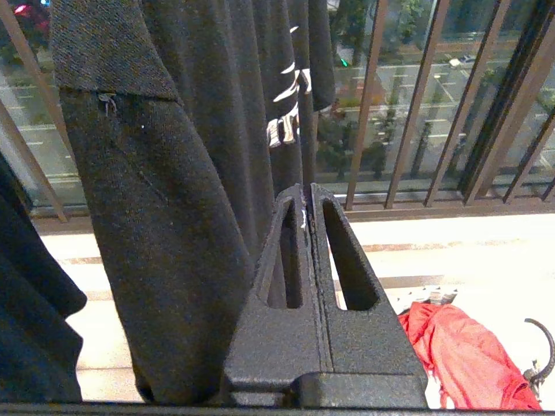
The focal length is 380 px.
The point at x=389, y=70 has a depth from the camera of 0.949 metres.
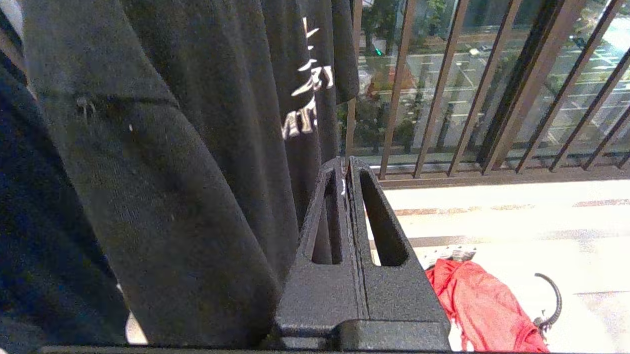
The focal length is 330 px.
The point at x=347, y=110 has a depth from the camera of 1.061 metres.
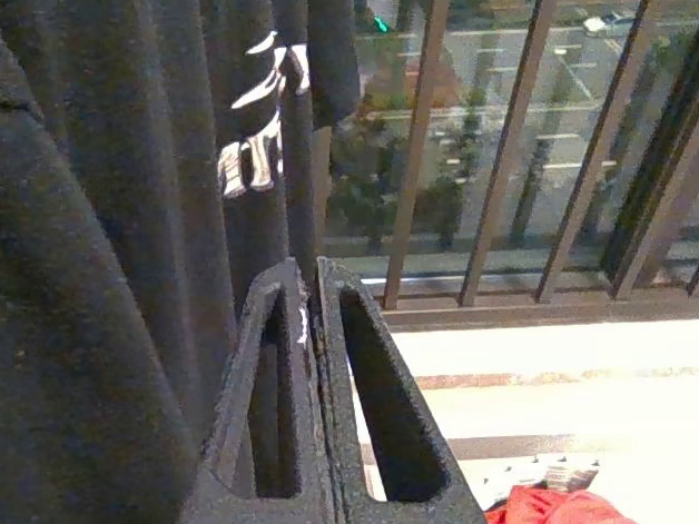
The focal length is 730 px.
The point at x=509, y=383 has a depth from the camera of 1.320 metres.
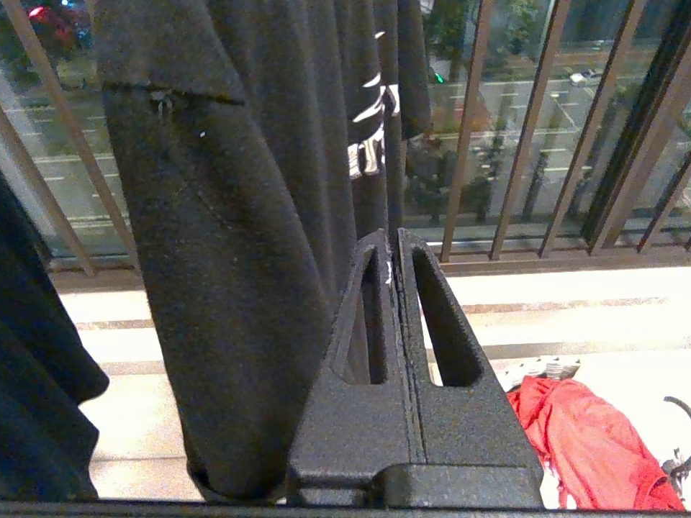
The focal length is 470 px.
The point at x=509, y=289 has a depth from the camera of 1.227 metres.
